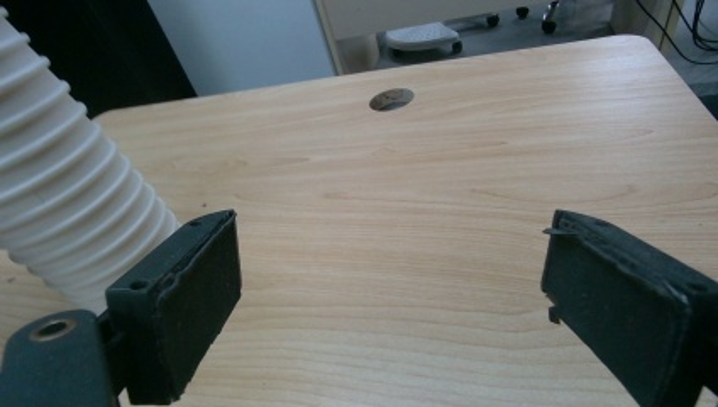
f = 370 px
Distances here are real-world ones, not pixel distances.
Prompt: Distance, point (168, 260) to point (473, 246)?
Response: The distance separating point (168, 260) and point (473, 246) is roughly 0.19 metres.

Prompt: Give me the depth of point (71, 26).
Response: By my estimate, point (71, 26) is 1.25 metres from the camera.

Prompt: Let me know the depth of point (378, 167).
Response: By my estimate, point (378, 167) is 0.31 metres from the camera.

Prompt: Say how far point (26, 17) is from point (132, 97).
Response: The real-world distance between point (26, 17) and point (132, 97) is approximately 0.37 metres.

